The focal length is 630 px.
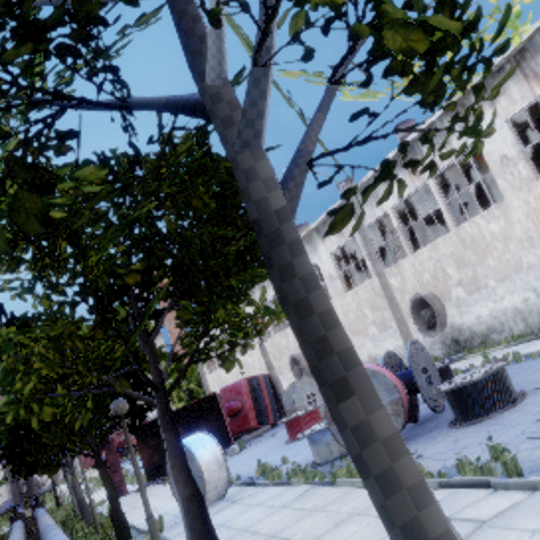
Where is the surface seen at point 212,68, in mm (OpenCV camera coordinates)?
(-300, -1075, 3245)

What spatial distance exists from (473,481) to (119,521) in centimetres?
1448

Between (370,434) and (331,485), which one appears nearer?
(370,434)

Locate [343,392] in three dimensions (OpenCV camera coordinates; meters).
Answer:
(0.34, 0.51, 2.97)

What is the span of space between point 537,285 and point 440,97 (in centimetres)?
2337

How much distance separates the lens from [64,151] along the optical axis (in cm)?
1188

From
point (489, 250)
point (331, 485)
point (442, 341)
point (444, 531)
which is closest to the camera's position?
point (444, 531)

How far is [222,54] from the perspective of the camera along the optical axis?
126 inches

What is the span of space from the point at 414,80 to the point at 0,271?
312 inches

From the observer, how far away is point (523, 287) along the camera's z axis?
84.5 ft

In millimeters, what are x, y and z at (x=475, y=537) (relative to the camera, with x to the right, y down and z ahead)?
(2637, 3218, 8639)

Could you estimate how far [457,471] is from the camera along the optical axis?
11.3 m

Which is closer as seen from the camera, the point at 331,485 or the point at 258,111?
the point at 258,111

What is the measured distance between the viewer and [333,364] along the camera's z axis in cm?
300

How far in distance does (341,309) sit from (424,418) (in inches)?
854

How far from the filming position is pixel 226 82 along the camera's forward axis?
3.29 meters

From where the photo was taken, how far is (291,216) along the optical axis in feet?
10.3

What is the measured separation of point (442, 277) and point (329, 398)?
28.6 m

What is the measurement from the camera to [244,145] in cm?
319

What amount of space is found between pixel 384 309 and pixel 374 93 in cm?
3163

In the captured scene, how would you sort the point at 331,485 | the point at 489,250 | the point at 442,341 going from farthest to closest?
the point at 442,341 → the point at 489,250 → the point at 331,485

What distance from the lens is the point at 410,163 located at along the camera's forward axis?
13.4ft

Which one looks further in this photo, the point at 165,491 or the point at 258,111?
the point at 165,491
